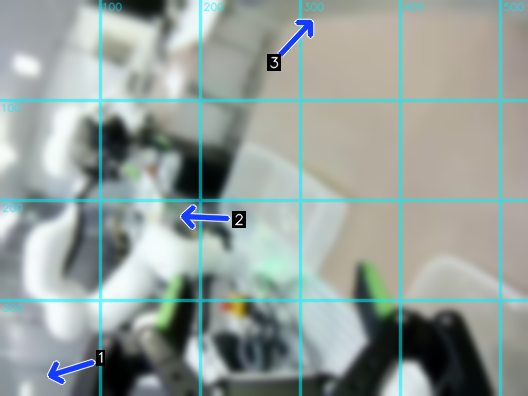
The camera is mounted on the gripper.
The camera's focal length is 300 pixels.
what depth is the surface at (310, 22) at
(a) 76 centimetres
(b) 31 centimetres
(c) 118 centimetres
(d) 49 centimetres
(a) 76 centimetres
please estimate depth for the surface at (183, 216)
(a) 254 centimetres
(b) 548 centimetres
(a) 254 centimetres
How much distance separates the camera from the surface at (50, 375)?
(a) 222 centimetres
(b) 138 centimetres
(a) 222 centimetres
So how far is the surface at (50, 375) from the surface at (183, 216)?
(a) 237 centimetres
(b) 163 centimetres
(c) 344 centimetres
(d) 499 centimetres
(a) 237 centimetres
